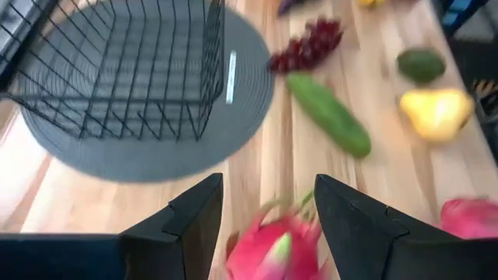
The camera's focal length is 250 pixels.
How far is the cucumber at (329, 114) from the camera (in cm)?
36.0
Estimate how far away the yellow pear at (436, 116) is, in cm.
35.6
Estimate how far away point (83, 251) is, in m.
0.03
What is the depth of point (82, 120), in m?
0.34
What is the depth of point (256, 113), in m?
0.37
